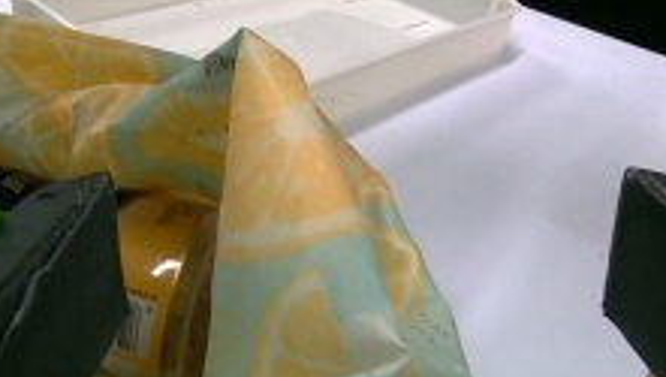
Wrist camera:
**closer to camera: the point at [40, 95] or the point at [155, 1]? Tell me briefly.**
The point at [40, 95] is closer.

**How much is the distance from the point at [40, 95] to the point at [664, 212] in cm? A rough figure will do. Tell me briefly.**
18 cm

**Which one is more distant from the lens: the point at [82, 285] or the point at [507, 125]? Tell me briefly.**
It's the point at [507, 125].

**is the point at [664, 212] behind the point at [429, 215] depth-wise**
no

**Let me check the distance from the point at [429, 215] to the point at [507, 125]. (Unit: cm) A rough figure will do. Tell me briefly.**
That's roughly 12 cm.

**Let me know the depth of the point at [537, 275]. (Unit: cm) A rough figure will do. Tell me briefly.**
Roughly 30 cm.

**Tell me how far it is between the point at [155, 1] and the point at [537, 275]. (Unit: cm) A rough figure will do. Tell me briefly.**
Approximately 34 cm.

